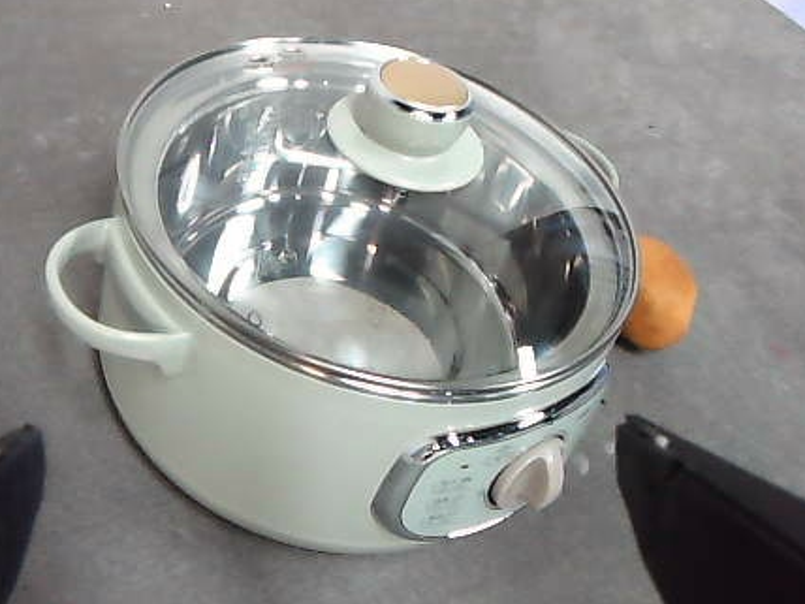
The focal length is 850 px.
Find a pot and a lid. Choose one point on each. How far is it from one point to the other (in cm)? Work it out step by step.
Pot: at (369, 266), depth ≈ 50.4 cm
Lid: at (424, 270), depth ≈ 48.9 cm
Gap in the image plane ≈ 3.1 cm
Depth gap = 50.4 − 48.9 = 1.5 cm
Straight-line distance = √(gap in the image plane² + depth gap²) = √(3.1² + 1.5²) = 3.4 cm
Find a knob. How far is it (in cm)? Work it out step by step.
Pixel: (533, 476)
Edge pixels: (499, 474), (563, 474)
Apparent span = 563 − 499 = 64 px
Physical span ≈ 2.7 cm
Distance from the camera = focal length × physical span ÷ apparent span = 850 × 2.7 ÷ 64 = 35.9 cm
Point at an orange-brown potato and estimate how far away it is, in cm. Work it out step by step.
Pixel: (659, 322)
Edge pixels: (654, 348), (672, 248)
Apparent span = √((672 − 654)² + (348 − 248)²) = 102 px
Physical span ≈ 6.5 cm
Distance from the camera = focal length × physical span ÷ apparent span = 850 × 6.5 ÷ 102 = 54.2 cm
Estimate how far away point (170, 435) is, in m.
0.368
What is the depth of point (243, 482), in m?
0.357
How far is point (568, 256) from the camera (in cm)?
42.3
